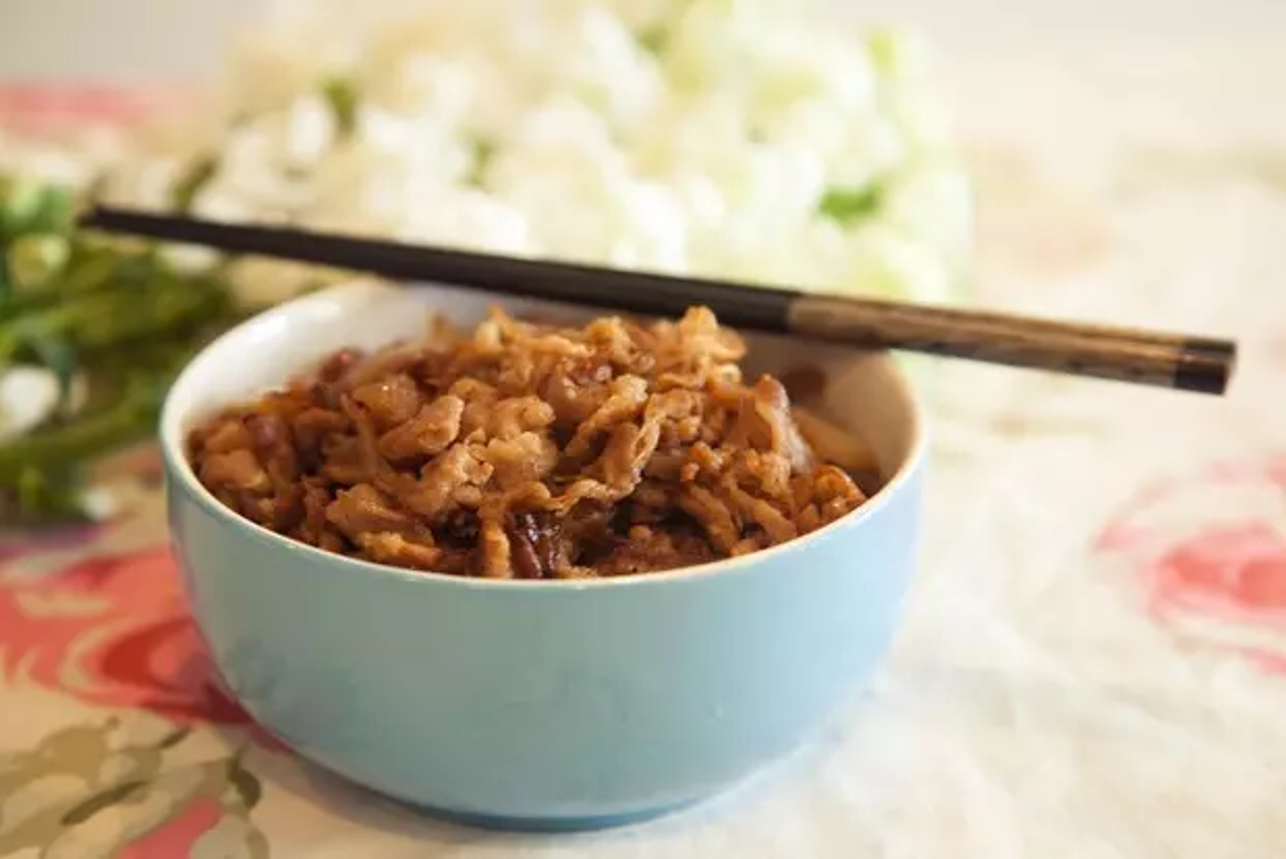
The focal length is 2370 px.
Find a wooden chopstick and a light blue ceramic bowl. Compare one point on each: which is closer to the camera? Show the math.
Wooden chopstick: pixel (729, 299), depth ≈ 44.9 cm
Light blue ceramic bowl: pixel (536, 646), depth ≈ 37.0 cm
Depths: 37.0 < 44.9
Closer: light blue ceramic bowl
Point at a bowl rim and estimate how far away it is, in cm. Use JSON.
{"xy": [339, 563], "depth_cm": 37.4}
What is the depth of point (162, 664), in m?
0.451
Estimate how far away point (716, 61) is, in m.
0.564
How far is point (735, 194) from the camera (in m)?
0.531
